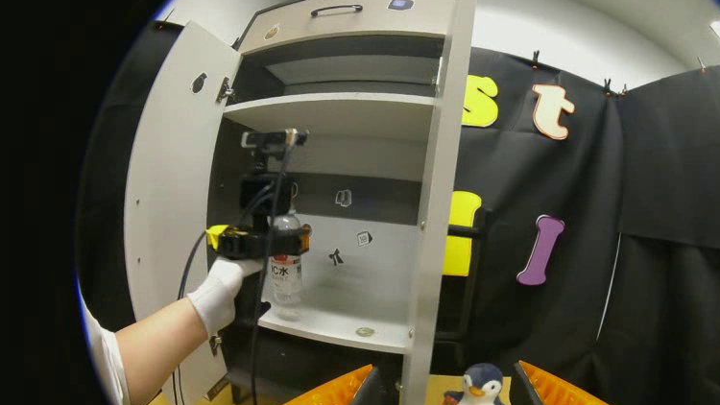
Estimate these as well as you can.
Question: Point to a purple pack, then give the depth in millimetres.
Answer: purple pack not found

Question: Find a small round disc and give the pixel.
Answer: (x=365, y=331)

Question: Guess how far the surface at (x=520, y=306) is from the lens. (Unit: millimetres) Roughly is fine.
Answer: approximately 818 mm

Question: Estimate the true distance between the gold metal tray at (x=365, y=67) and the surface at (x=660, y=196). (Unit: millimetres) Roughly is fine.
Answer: no gold metal tray in view

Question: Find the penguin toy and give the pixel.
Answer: (x=477, y=401)

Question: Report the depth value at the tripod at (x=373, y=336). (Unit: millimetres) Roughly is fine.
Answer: not in this picture

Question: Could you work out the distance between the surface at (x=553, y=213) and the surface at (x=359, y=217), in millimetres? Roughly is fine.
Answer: approximately 658 mm

